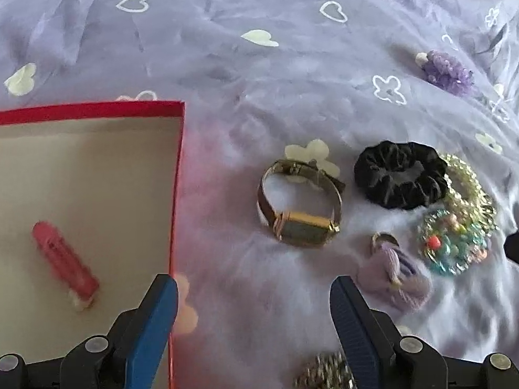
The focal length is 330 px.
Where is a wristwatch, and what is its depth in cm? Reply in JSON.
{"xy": [302, 229], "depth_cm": 19.5}
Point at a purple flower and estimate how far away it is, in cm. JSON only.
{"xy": [442, 68], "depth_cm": 32.8}
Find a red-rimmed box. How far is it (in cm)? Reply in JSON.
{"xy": [95, 170], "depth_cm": 20.3}
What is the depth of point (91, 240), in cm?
17.8
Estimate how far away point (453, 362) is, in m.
0.068
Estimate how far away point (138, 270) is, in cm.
17.0
